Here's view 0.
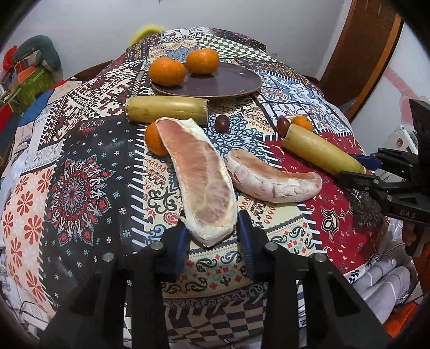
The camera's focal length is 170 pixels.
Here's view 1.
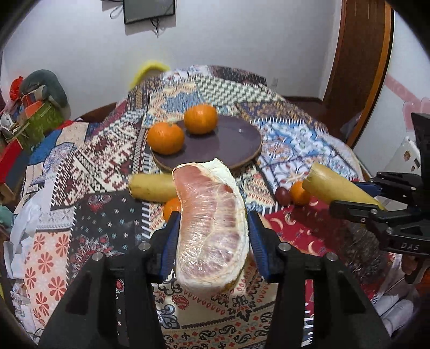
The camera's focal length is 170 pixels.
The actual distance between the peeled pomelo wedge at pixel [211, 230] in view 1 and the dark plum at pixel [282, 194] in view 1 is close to 13 cm.
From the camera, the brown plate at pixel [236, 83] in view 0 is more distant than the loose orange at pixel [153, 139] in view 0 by 12 cm.
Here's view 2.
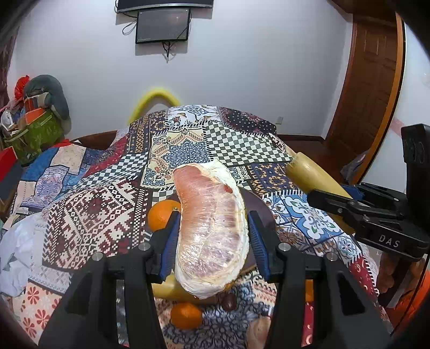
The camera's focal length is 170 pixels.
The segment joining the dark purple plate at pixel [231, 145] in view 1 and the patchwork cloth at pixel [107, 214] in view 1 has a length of 23 cm.
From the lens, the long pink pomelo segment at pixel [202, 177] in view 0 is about 12 cm away.
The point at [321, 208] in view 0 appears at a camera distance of 13 cm.
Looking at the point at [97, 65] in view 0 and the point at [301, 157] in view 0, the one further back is the point at [97, 65] in view 0.
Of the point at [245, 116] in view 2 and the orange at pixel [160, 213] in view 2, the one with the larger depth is the point at [245, 116] in view 2.
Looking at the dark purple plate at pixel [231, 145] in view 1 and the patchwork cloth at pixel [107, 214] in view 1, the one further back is the dark purple plate.
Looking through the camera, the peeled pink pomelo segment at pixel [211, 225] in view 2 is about 11 cm away.
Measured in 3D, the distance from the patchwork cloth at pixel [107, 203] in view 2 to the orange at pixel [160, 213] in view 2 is 12 cm.
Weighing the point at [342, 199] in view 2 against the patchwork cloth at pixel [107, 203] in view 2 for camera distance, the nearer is the point at [342, 199] in view 2.
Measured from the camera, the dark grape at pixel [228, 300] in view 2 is 16 cm away.
